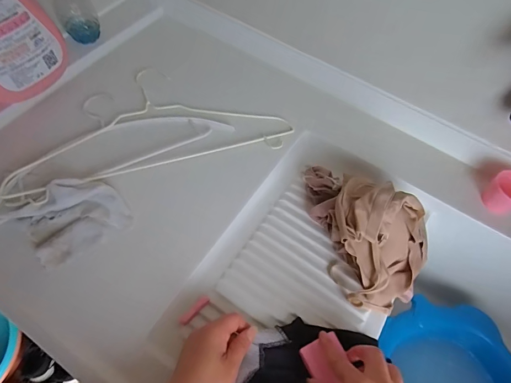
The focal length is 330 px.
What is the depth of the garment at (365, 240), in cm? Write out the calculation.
Opposite edges: (319, 166), (385, 314)
Physical span ≈ 23.0 cm
Span in the image = sqrt((385 - 319)^2 + (314 - 166)^2) = 162 px
Distance from the camera = focal length * physical span / span in the image = 330 * 23.0 / 162 = 46.9 cm
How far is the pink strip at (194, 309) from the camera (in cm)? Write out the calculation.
Opposite edges: (180, 324), (207, 297)
Physical span ≈ 5.0 cm
Span in the image = sqrt((207 - 180)^2 + (324 - 297)^2) = 38 px
Distance from the camera = focal length * physical span / span in the image = 330 * 5.0 / 38 = 43.4 cm
